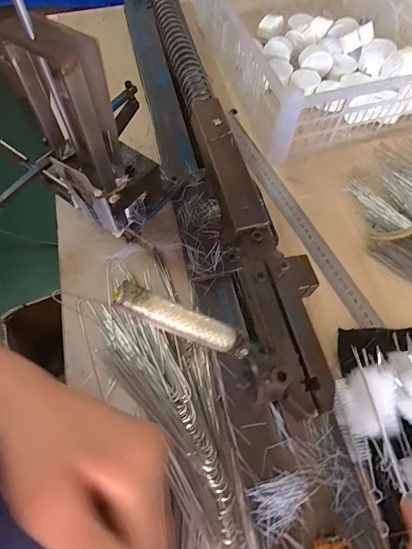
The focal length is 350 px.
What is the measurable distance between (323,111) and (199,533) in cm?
50.0

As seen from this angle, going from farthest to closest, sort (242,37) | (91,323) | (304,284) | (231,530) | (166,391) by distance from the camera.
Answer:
(242,37)
(91,323)
(166,391)
(231,530)
(304,284)

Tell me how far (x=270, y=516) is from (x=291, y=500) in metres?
0.022

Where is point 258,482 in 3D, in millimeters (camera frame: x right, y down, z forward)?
(45, 181, 317)

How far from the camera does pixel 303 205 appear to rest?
48.6 centimetres

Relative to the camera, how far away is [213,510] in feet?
1.101

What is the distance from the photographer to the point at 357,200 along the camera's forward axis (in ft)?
1.604

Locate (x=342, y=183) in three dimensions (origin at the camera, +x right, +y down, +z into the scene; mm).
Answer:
(192, -129, 499)

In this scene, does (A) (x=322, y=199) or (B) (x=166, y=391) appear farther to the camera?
(A) (x=322, y=199)

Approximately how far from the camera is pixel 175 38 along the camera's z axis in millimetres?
470

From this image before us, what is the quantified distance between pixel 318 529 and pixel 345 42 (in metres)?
0.669

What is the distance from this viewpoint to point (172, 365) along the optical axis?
377 millimetres

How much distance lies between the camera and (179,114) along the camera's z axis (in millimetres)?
512

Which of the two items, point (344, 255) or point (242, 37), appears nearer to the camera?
point (344, 255)

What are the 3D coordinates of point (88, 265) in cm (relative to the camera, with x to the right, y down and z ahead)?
(-15.4, -1.3, 45.4)

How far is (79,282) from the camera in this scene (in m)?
0.442

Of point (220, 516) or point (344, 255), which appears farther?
point (344, 255)

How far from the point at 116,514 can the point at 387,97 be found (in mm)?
547

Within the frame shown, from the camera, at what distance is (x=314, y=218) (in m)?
0.477

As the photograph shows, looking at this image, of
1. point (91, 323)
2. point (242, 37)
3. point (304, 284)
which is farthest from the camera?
point (242, 37)

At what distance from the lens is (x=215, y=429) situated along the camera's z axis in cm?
37.4

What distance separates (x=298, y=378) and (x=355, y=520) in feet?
0.549

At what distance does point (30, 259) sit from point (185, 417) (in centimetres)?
103.7
